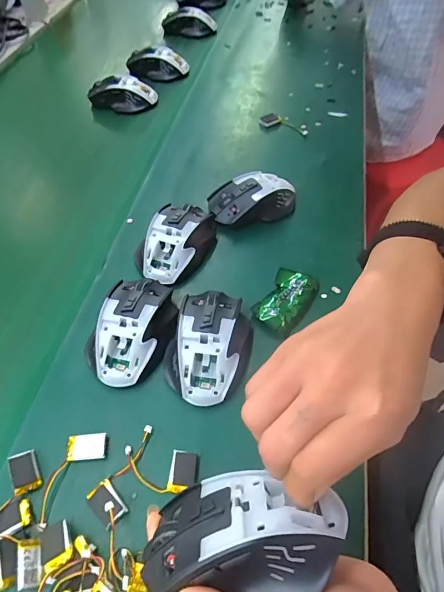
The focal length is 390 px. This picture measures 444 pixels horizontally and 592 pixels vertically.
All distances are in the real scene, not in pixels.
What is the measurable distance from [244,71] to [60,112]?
1.868 feet

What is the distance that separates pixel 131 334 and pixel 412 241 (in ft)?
0.82

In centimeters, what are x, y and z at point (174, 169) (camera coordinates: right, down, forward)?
(-6.7, -17.7, 55.0)

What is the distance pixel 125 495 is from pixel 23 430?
4.23 inches

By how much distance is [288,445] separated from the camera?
7.54 inches

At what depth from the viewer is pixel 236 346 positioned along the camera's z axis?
373mm

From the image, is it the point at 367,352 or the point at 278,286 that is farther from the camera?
the point at 278,286

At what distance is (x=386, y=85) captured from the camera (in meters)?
0.88

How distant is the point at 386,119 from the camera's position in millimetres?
924

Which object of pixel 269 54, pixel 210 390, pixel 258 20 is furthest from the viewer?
pixel 258 20

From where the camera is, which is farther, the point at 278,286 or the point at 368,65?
the point at 368,65

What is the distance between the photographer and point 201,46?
0.93 meters

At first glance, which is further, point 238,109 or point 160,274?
point 238,109

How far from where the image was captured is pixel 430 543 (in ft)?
1.18

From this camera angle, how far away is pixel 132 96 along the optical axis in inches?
26.63

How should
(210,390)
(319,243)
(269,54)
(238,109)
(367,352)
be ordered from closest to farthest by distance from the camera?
1. (367,352)
2. (210,390)
3. (319,243)
4. (238,109)
5. (269,54)

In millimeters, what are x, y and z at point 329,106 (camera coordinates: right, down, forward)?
(181, -317, 656)

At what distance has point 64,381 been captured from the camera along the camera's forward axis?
0.37m

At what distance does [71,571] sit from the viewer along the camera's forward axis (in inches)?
10.76

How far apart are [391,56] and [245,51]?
0.31 m

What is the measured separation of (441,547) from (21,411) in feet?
2.72

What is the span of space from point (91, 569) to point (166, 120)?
66.8 cm

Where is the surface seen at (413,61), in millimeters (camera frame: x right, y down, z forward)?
(403, -491, 822)
